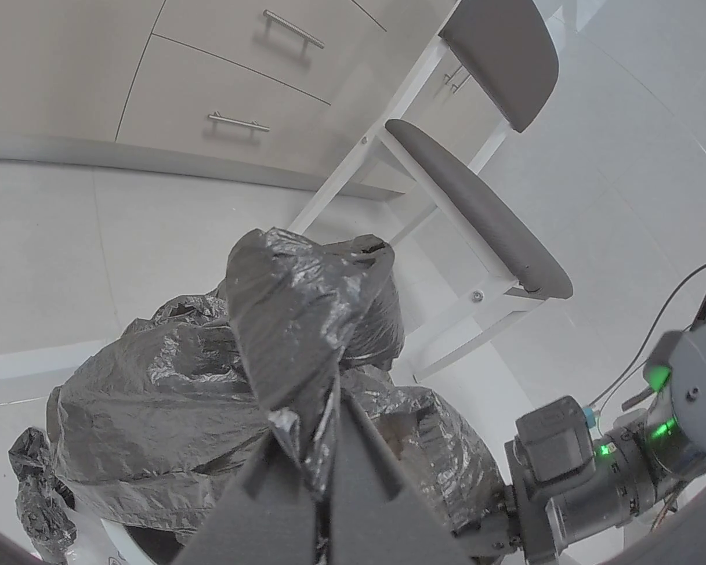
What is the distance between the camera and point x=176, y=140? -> 49.8 centimeters.
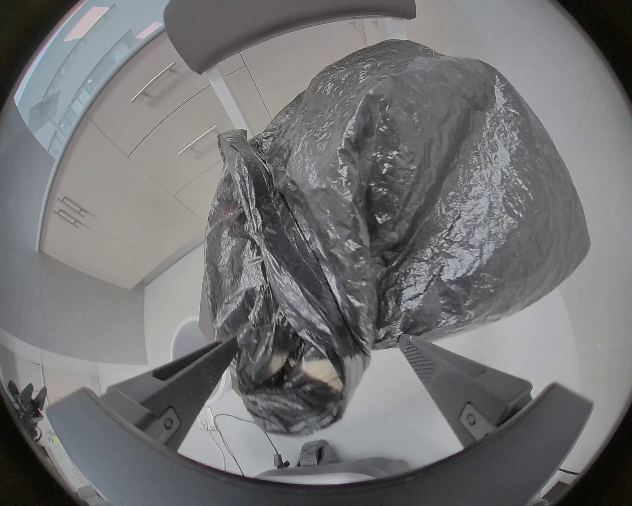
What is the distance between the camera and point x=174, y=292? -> 75.7 centimeters.
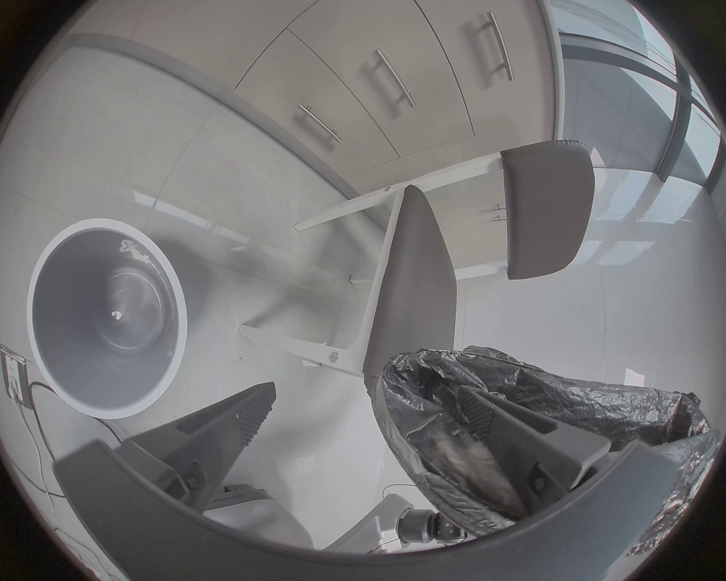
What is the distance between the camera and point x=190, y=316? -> 36.5 centimeters.
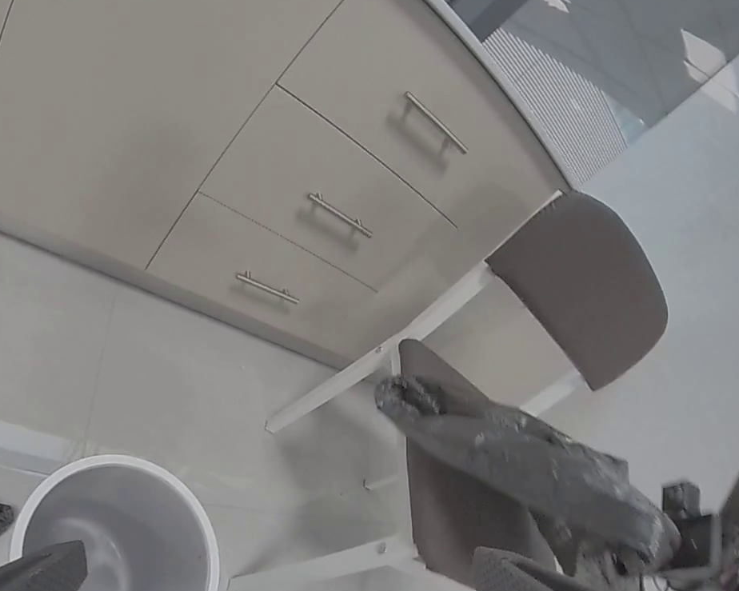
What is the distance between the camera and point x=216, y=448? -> 75.6 centimeters.
